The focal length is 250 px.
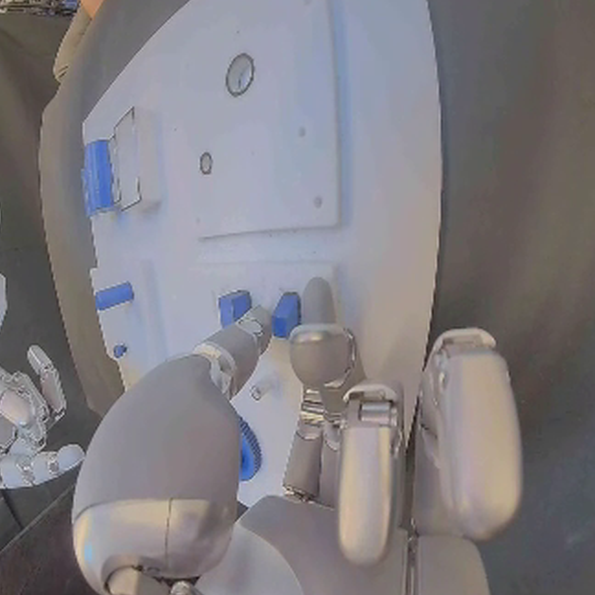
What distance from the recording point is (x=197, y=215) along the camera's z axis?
0.176 meters

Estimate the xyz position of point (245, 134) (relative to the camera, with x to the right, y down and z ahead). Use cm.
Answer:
(-3.2, -8.5, 15.0)

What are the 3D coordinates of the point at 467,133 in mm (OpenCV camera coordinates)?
(85, -69, 103)

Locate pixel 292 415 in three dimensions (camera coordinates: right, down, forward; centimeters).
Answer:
(-0.3, 6.8, 17.1)

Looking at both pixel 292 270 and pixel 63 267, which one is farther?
pixel 63 267

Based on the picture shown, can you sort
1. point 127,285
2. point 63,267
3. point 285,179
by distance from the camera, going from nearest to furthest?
point 285,179 → point 127,285 → point 63,267

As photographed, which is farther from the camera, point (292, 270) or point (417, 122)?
point (292, 270)

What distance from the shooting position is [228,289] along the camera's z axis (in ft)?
0.573

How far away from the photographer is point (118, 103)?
0.210 meters

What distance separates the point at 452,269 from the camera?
0.388 ft

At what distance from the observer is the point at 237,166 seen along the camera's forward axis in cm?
15.5

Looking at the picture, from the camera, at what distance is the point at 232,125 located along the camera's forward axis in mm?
153

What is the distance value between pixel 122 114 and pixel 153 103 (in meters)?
0.068

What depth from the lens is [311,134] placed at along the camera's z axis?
0.132 m

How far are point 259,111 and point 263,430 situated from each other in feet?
0.610

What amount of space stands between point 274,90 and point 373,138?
6.4cm

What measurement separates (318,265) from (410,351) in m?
0.065

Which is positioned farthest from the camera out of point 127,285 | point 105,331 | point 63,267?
point 63,267

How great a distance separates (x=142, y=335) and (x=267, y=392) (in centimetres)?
15.6

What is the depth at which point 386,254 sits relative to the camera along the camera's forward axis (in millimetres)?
129

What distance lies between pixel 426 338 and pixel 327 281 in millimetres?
61

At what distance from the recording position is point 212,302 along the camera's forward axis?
185 millimetres

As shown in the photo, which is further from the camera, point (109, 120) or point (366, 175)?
point (109, 120)
